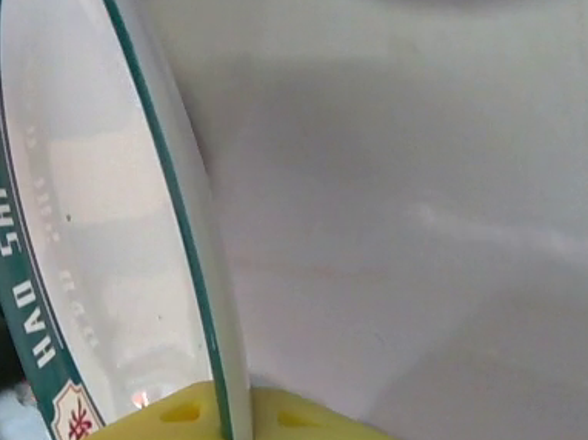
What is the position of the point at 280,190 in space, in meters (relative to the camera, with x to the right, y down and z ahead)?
(-0.006, -0.013, 0.258)

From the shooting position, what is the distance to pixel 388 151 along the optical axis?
21.6cm

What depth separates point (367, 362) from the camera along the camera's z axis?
0.851ft

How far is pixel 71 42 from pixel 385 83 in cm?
11.1

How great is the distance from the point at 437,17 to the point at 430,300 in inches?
3.91

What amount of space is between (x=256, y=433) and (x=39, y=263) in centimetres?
14.4

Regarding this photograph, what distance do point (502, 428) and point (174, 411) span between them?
0.177 meters

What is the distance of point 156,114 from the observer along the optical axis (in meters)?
0.068

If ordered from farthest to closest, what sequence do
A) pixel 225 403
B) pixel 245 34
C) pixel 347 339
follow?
pixel 347 339 > pixel 245 34 > pixel 225 403

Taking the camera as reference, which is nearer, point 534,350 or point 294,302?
point 534,350

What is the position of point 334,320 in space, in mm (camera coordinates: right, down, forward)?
(17, 43, 264)

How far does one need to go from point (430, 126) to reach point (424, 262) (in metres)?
0.050

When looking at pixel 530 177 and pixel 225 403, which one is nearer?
pixel 225 403

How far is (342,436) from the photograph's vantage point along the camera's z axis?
0.076 metres

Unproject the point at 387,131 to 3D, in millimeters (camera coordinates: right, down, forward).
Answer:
(32, -31, 213)

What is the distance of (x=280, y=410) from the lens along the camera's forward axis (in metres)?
0.083

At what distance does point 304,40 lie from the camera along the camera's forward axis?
0.223m

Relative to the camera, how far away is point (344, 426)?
78 millimetres

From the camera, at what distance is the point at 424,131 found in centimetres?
20.4

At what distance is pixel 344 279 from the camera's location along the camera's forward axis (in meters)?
0.252

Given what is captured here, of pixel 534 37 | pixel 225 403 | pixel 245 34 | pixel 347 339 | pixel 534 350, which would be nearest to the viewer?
pixel 225 403

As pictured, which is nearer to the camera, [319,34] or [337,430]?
[337,430]

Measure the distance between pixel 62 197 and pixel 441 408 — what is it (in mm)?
163
